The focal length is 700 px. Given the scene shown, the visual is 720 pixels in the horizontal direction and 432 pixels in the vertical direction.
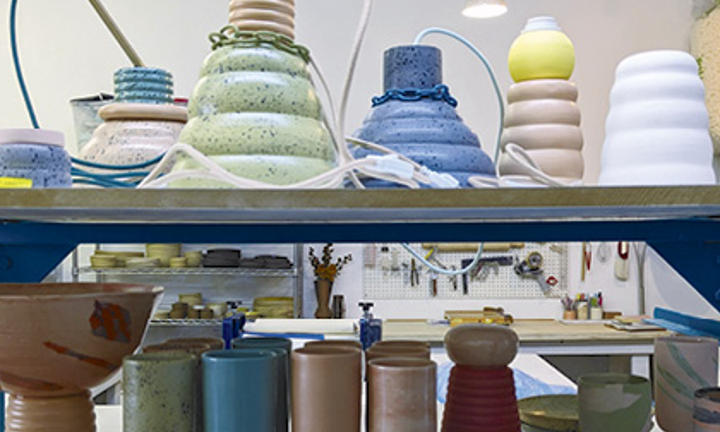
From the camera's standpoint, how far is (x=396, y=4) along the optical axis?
14.5ft

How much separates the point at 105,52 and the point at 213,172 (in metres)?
4.02

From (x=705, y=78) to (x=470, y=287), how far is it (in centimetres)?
184

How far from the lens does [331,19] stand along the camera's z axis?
175 inches

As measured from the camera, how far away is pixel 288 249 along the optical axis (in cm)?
417

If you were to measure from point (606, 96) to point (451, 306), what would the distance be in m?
1.64

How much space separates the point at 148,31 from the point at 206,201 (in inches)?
161

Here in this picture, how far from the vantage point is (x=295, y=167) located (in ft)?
2.64

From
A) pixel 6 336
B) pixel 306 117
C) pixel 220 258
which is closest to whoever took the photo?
pixel 6 336

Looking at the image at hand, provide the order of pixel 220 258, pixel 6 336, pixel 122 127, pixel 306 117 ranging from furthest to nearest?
1. pixel 220 258
2. pixel 122 127
3. pixel 306 117
4. pixel 6 336

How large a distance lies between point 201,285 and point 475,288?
1669 millimetres

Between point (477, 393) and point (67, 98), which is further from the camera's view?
point (67, 98)

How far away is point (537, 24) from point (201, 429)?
0.73 metres

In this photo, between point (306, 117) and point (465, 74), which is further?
point (465, 74)

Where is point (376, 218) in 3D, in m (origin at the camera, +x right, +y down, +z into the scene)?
(0.02, 0.00, 0.92)

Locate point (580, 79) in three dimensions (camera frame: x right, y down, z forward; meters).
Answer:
(1.37, -0.85, 4.38)

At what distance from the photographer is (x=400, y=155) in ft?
2.73

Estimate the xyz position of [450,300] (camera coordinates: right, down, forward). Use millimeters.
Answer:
(548, 516, 4222)

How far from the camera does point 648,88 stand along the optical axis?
2.79 feet

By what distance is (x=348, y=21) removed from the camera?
14.5 feet

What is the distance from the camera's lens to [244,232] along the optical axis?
1.07 meters

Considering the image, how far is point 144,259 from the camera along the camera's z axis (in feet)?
12.9
